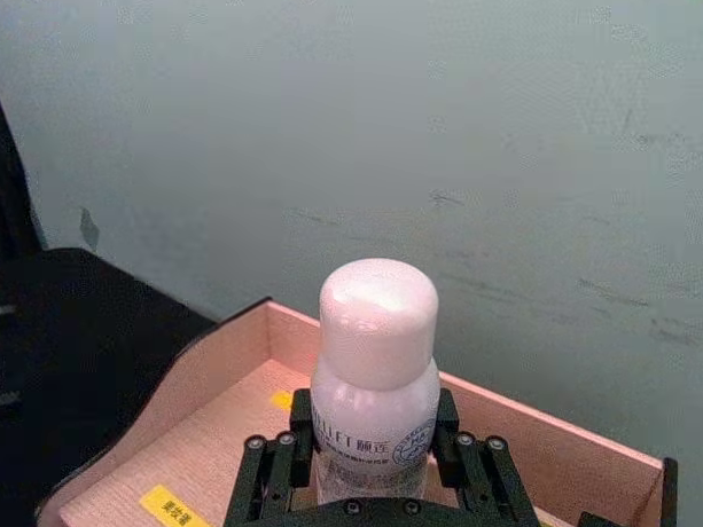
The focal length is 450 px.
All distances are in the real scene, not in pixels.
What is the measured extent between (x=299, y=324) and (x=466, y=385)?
0.427 ft

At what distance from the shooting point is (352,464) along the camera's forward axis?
0.134m

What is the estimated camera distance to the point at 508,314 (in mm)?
328

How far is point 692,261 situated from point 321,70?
0.913ft

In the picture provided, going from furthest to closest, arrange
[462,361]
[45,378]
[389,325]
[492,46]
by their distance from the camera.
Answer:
[45,378] > [462,361] > [492,46] > [389,325]

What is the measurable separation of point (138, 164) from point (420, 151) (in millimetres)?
403

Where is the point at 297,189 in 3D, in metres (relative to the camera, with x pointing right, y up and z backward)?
(-0.049, 0.067, -0.412)

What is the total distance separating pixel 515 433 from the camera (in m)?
0.261

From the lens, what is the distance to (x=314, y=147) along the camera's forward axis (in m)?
0.382

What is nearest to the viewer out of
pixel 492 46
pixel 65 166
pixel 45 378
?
pixel 492 46

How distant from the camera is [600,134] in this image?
252mm

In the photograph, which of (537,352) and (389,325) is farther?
(537,352)

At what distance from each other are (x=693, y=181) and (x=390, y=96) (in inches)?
7.51

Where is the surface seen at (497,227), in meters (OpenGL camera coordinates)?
(0.100, 0.025, -0.309)

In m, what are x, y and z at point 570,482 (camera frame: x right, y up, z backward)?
(0.123, -0.123, -0.251)

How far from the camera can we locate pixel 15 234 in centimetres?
82.6

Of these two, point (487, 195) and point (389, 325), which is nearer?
point (389, 325)

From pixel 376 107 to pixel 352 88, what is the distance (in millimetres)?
25

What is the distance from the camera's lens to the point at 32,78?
2.166ft

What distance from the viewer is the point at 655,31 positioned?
22.2 centimetres

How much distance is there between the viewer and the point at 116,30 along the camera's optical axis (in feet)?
1.620

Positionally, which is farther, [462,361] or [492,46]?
[462,361]

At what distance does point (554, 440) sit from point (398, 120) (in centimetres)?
22.9
